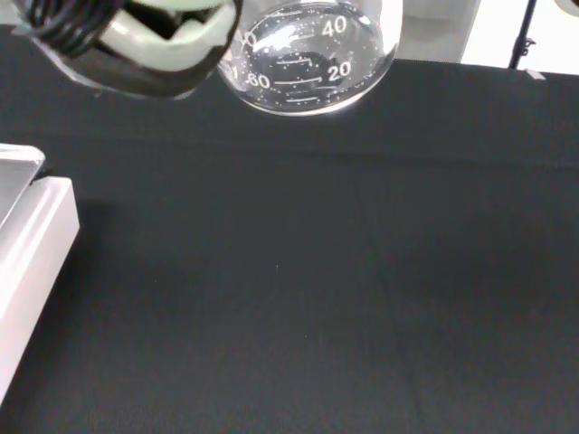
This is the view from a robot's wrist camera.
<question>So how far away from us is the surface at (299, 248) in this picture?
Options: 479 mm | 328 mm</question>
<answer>479 mm</answer>
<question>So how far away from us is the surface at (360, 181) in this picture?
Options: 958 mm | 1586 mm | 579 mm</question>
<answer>579 mm</answer>
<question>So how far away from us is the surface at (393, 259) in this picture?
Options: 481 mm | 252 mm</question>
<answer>481 mm</answer>
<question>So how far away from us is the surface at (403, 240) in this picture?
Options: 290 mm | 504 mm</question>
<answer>504 mm</answer>
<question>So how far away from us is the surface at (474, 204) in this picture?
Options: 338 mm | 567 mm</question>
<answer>567 mm</answer>
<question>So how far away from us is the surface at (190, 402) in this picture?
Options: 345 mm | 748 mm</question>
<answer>345 mm</answer>
